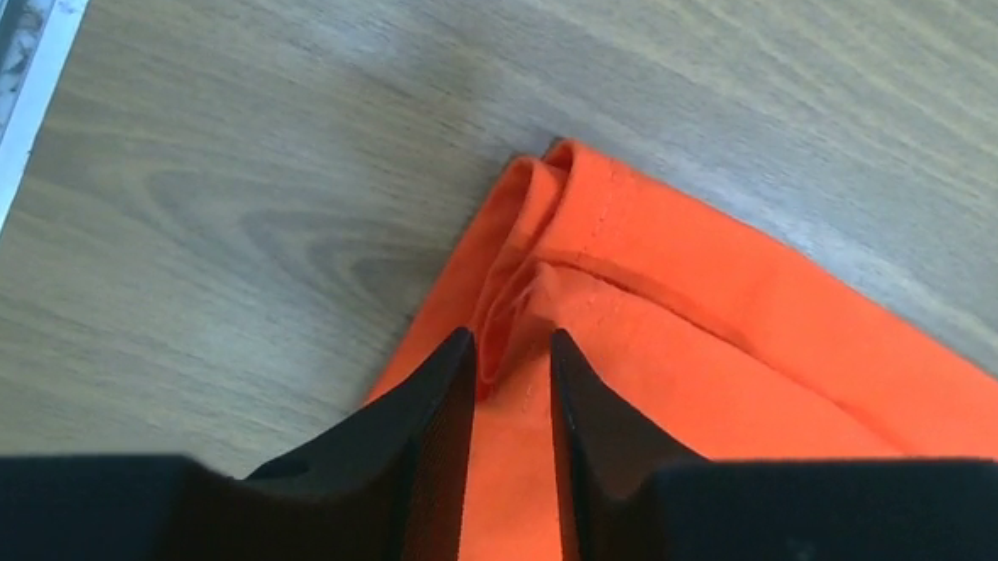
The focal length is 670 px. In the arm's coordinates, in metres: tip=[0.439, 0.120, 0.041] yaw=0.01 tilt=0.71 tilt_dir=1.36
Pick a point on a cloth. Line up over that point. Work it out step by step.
Cloth: pixel (741, 346)
Spot straight below the gripper: (501, 314)
Offset right in the picture: about 0.067 m
Offset up in the picture: about -0.015 m
Picture right, in the arm's axes = (cos(yaw), sin(yaw)) = (cos(0.01), sin(0.01)) = (1.000, 0.010)
Picture up, in the arm's axes = (-sin(yaw), cos(yaw)) = (-0.010, 1.000)
Move = offset right * picture right + offset up * picture up = 0.067 * (1.000, 0.010) + (-0.015) * (-0.010, 1.000) = (0.067, -0.014) m
Goal = tip + move = (0.439, 0.120) + (0.067, -0.014) = (0.506, 0.106) m
Distance to move = sqrt(0.067^2 + (-0.014)^2) = 0.068 m
Lined up already (within 0.02 m)? 0.068 >= 0.02, so no
